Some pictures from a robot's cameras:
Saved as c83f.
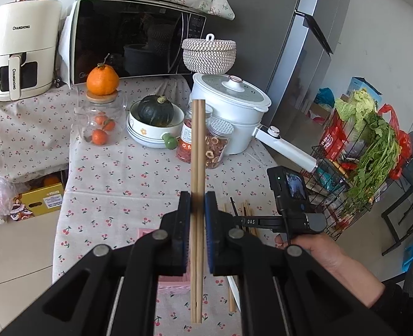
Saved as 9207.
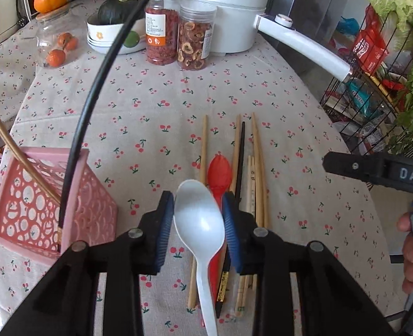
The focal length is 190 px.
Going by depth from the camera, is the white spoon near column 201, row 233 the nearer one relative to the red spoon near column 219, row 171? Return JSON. {"value": true}
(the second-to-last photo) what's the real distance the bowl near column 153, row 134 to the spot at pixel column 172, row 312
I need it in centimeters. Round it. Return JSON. {"value_cm": 38}
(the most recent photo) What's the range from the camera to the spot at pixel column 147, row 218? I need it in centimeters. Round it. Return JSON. {"value_cm": 9}
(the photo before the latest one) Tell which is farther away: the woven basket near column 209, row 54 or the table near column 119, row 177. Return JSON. {"value": "woven basket"}
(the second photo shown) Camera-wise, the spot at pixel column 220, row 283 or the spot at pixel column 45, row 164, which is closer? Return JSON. {"value": "spot at pixel column 45, row 164"}
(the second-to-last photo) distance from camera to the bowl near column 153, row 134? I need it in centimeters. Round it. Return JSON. {"value_cm": 44}
